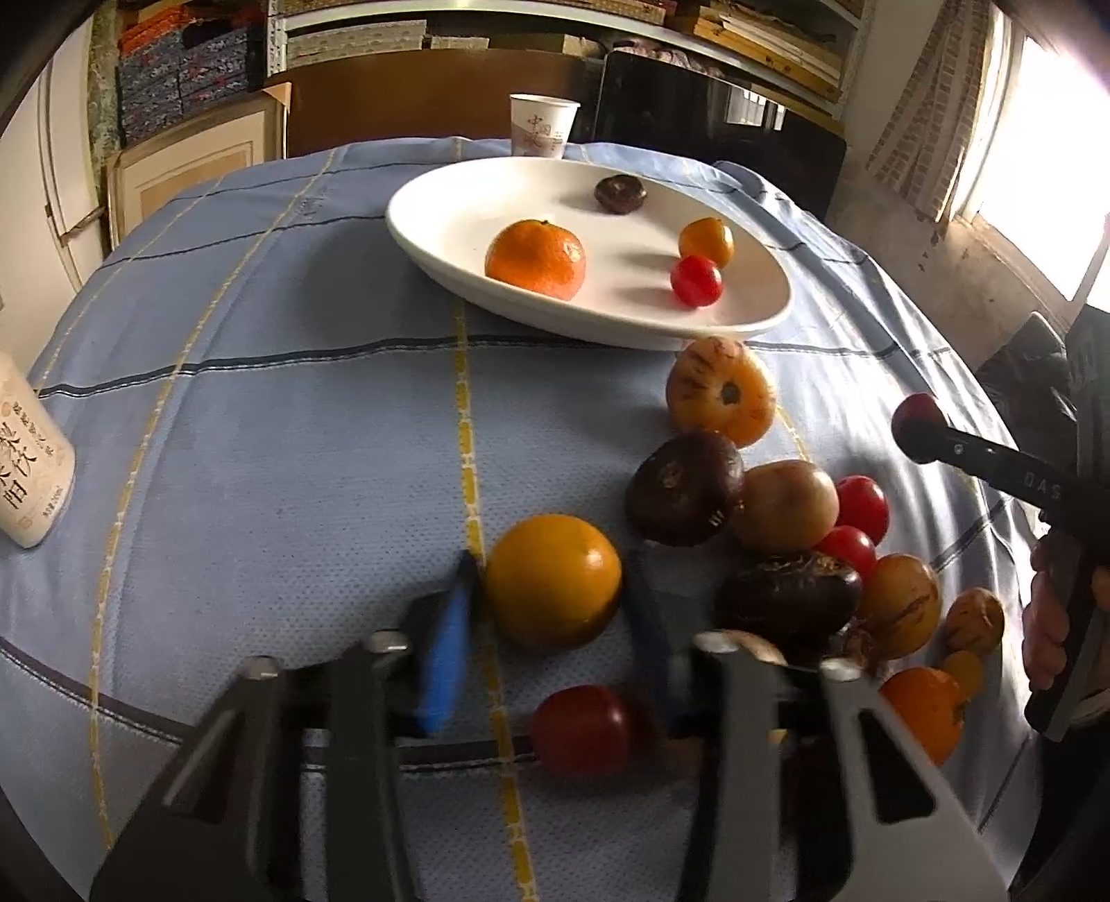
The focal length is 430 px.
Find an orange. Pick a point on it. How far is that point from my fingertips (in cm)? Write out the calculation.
Where the fingertips would meet: at (548, 569), depth: about 13.1 cm
Orange: at (553, 571), depth: about 10.0 cm
Ahead = object depth - fingertip depth = 10.0 - 13.1 = -3.1 cm
Right of the fingertips: about 0.1 cm
Down from the fingertips: about -0.8 cm
Total distance = sqrt(ahead^2 + right^2 + down^2) = sqrt((-3.1)^2 + 0.1^2 + (-0.8)^2) = 3.2 cm
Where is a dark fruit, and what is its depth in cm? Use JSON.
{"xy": [680, 499], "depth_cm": 12.5}
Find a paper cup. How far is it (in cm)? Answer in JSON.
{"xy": [541, 120], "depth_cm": 32.8}
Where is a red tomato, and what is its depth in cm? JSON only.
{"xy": [583, 724], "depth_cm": 8.8}
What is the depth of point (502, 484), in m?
0.150
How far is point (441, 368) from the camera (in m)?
0.179
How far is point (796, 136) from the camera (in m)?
0.953
